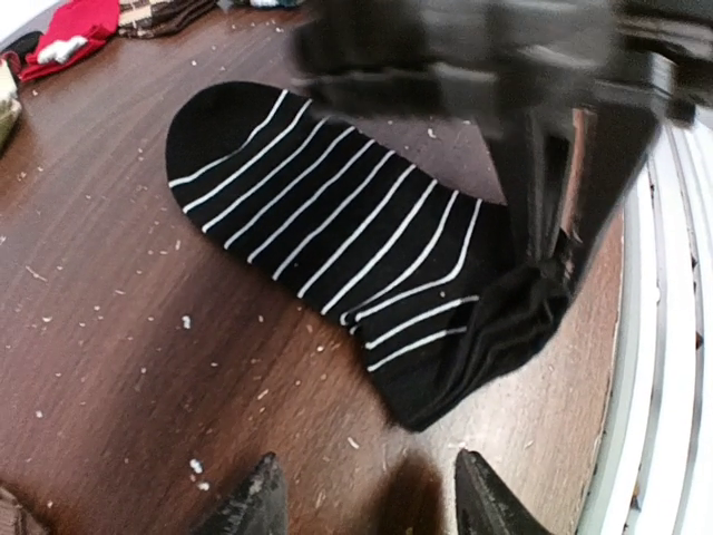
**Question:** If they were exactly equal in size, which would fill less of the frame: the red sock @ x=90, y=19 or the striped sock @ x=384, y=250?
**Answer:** the red sock

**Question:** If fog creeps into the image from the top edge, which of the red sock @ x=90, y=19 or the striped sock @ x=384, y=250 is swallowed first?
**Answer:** the red sock

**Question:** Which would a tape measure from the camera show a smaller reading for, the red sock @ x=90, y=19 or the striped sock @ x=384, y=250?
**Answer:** the striped sock

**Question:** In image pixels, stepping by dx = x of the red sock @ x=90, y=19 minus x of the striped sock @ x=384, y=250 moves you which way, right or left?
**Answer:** left

